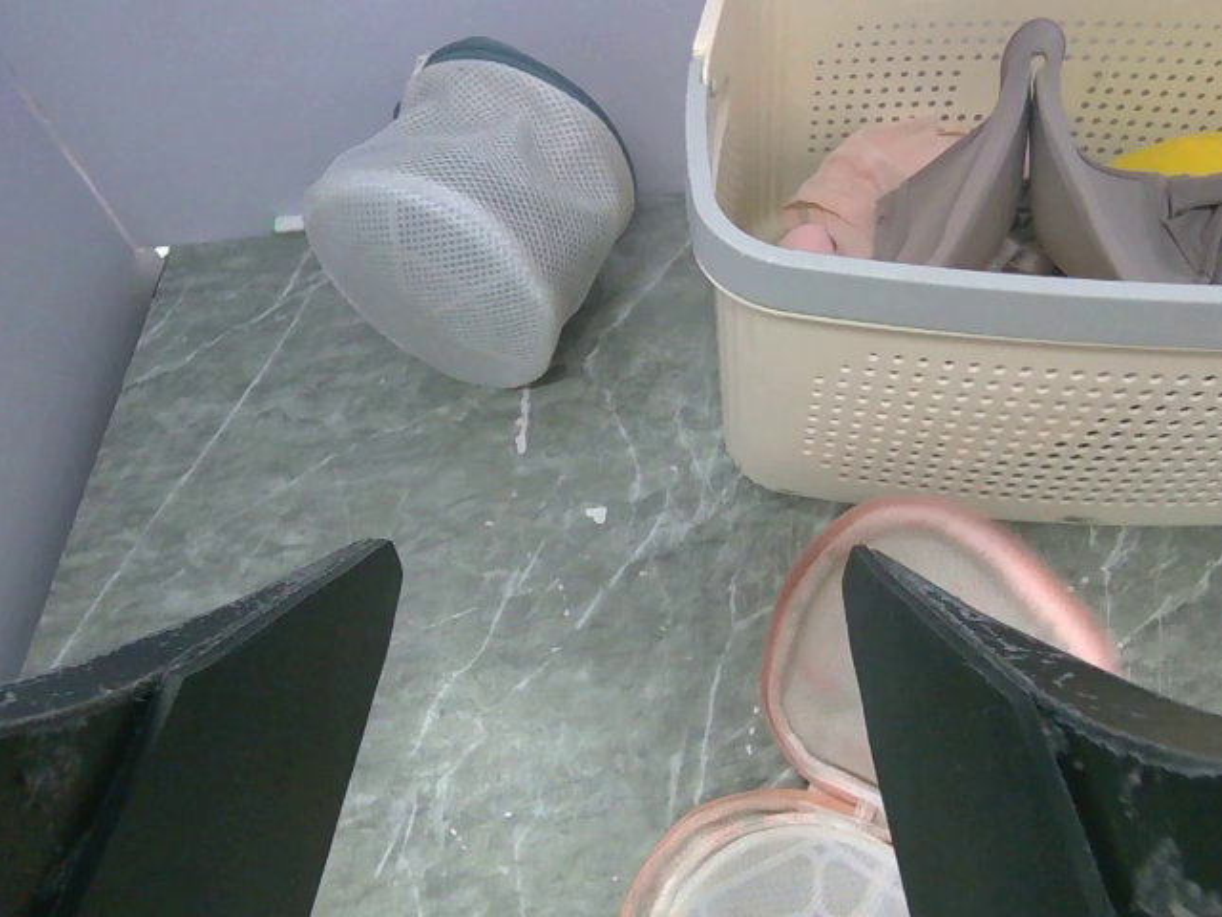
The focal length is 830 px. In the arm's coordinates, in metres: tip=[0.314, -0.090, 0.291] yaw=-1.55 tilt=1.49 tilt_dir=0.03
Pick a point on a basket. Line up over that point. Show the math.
Basket: at (1062, 400)
Spot straight below the gripper: (678, 837)
Offset right in the image: about 0.169 m
Offset up in the image: about 0.152 m
Image right, in the arm's axes = (cos(yaw), sin(yaw)) = (cos(-1.55), sin(-1.55)) = (0.021, -1.000)
Image up, in the arm's axes = (-sin(yaw), cos(yaw)) = (1.000, 0.021)
Move = offset right * image right + offset up * image up = 0.169 * (0.021, -1.000) + 0.152 * (1.000, 0.021) = (0.156, -0.166) m
Target = tip + move = (0.314, -0.090) + (0.156, -0.166) = (0.470, -0.256) m
Distance to move = sqrt(0.156^2 + (-0.166)^2) = 0.228 m
Lined up to begin with (within 0.02 m)? 0.228 >= 0.02, so no
